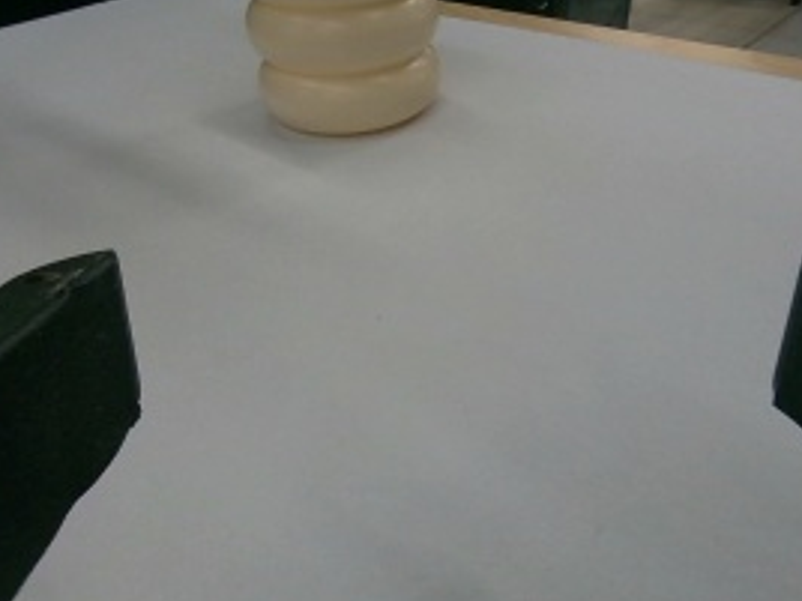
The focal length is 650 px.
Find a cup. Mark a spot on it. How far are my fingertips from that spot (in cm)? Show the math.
Where the fingertips would meet: pixel (460, 321), depth ≈ 11.2 cm
Cup: pixel (339, 28), depth ≈ 31.1 cm
Forward = object depth − fingertip depth = 31.1 − 11.2 = 19.9 cm
Right of the fingertips ≈ -4.2 cm
Down from the fingertips ≈ -12.9 cm
Straight-line distance = √(forward² + right² + down²) = √(19.9² + (-4.2)² + (-12.9)²) = 24.1 cm
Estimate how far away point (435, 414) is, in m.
0.190
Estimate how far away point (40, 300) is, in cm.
7.5
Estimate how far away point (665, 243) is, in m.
0.250
